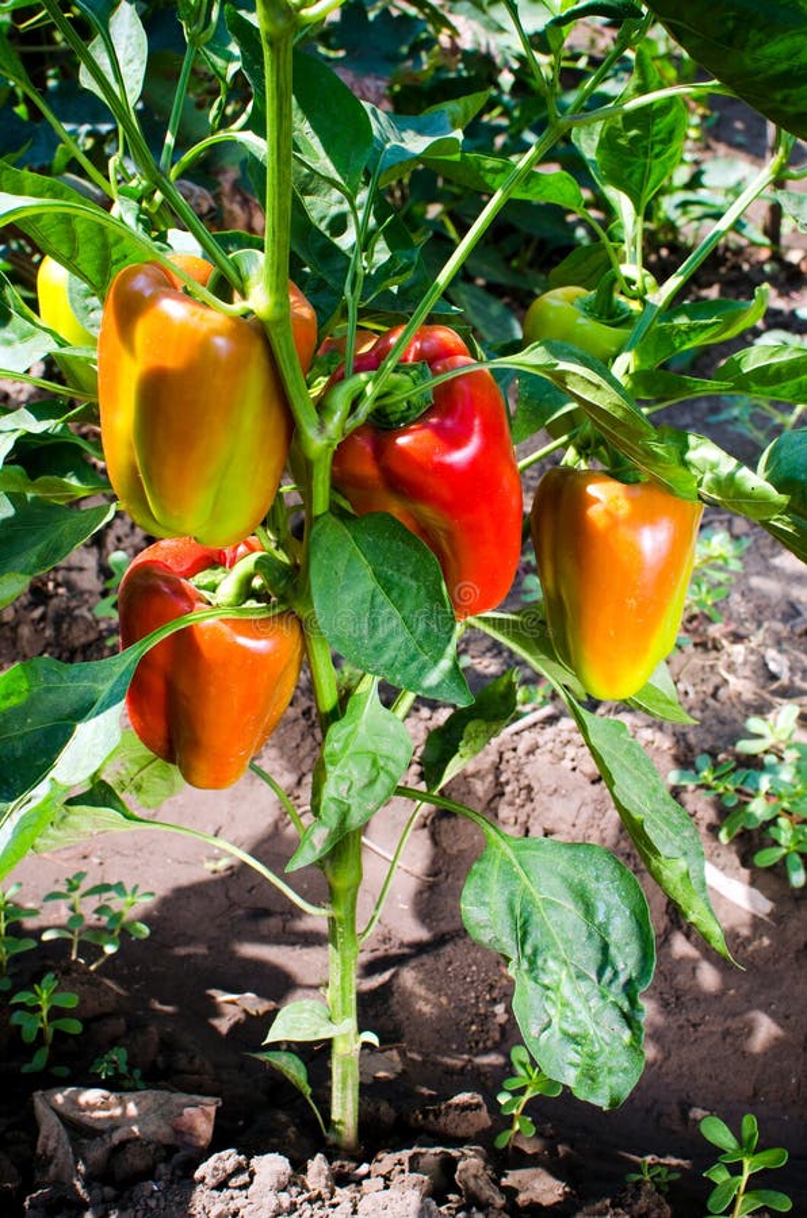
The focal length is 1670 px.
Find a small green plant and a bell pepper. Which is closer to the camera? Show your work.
Small green plant: pixel (102, 912), depth ≈ 73.2 cm
Bell pepper: pixel (444, 470), depth ≈ 54.2 cm
Compare the depths: 54.2 < 73.2
Closer to the camera: bell pepper
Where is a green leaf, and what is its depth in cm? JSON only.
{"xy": [568, 956], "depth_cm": 57.2}
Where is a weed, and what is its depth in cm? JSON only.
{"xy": [45, 1021], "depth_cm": 67.9}
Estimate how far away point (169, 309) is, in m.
0.50
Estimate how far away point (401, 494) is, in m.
0.55
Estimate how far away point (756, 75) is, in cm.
42.5
